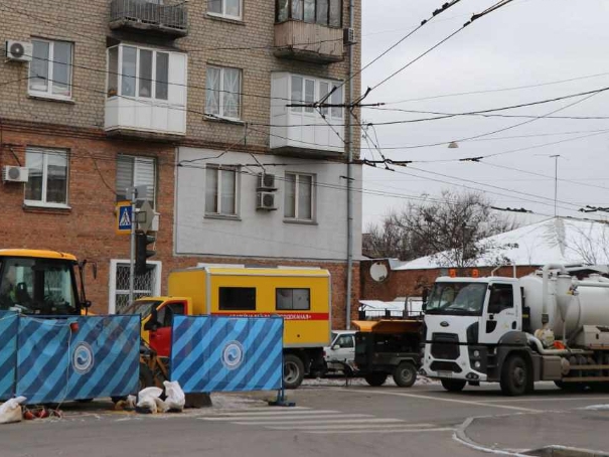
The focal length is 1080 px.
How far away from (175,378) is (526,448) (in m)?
7.17

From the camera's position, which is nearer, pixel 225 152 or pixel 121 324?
pixel 121 324

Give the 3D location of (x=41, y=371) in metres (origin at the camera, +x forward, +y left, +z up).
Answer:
(17.90, 4.37, -2.39)

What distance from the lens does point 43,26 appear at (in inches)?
1214

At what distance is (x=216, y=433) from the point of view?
50.3 feet

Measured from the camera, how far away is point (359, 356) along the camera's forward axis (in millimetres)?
27438

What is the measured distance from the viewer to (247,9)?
3506 centimetres

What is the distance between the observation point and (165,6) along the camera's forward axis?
32342 mm

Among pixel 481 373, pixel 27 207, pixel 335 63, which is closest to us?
pixel 481 373

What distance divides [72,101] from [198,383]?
14.4 metres

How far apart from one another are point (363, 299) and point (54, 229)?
1406 inches

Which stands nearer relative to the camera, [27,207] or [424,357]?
[424,357]

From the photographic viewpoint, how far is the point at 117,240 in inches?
1272

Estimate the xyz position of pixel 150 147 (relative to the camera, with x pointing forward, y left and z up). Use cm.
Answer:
(3294, 471, 248)

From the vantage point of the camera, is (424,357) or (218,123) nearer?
(424,357)

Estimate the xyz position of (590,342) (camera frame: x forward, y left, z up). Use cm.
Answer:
(2675, -711, -284)

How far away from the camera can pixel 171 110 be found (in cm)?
3247

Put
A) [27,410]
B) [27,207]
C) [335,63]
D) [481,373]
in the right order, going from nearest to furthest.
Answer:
[27,410] < [481,373] < [27,207] < [335,63]

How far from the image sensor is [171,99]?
107 feet

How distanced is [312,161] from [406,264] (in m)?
31.1

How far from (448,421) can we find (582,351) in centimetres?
922

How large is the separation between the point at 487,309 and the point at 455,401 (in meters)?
2.95

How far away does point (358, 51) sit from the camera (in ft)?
124
